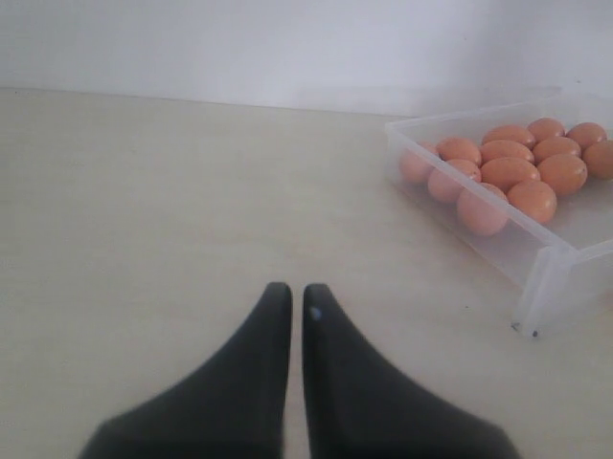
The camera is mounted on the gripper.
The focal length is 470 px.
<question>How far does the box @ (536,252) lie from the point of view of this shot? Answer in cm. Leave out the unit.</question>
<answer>32.0</answer>
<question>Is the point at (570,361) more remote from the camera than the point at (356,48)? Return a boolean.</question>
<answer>false</answer>
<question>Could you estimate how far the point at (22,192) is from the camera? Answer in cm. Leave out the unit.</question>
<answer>46.2</answer>
